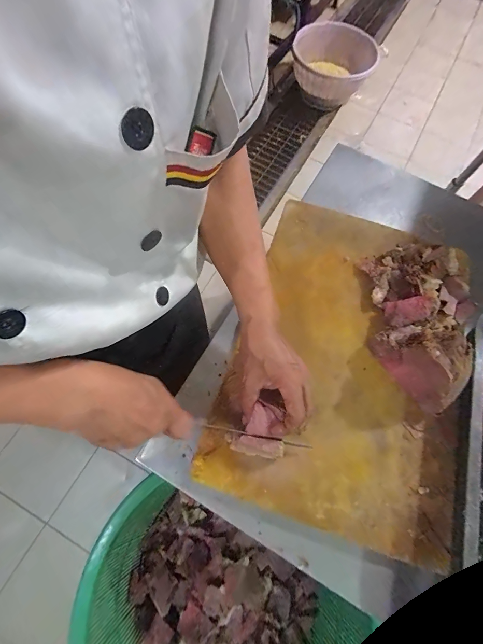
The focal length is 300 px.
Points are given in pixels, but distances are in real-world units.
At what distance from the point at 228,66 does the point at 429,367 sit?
35.8 centimetres

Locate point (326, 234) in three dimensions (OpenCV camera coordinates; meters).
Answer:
(0.146, -0.151, 0.517)

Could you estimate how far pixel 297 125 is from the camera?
5.962 ft

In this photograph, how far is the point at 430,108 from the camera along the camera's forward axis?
1.854 meters

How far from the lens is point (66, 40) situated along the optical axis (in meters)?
0.118

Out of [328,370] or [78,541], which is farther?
[78,541]

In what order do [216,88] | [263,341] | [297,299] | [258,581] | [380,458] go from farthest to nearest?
[258,581] > [297,299] > [380,458] > [263,341] > [216,88]

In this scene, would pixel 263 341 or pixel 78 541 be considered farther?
pixel 78 541

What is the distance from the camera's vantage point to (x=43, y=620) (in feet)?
3.345

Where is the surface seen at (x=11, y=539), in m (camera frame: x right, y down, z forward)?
(-0.820, 0.772, 1.067)

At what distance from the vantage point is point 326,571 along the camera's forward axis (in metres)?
0.356

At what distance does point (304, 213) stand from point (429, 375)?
325 mm

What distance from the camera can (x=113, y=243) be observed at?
0.212 m

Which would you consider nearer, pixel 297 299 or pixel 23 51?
pixel 23 51

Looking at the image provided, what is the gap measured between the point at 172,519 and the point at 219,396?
15.11 inches

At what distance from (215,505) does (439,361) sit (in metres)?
0.320

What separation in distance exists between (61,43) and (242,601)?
2.453 feet

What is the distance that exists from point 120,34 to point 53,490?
1.364m

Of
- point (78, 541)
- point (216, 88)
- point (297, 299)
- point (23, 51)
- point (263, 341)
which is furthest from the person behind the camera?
point (78, 541)

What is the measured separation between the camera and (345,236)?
514mm

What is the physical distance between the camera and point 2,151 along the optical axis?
0.405 feet

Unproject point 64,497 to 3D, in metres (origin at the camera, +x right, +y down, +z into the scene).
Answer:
(-0.651, 0.644, 1.100)

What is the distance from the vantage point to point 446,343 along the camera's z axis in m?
0.368
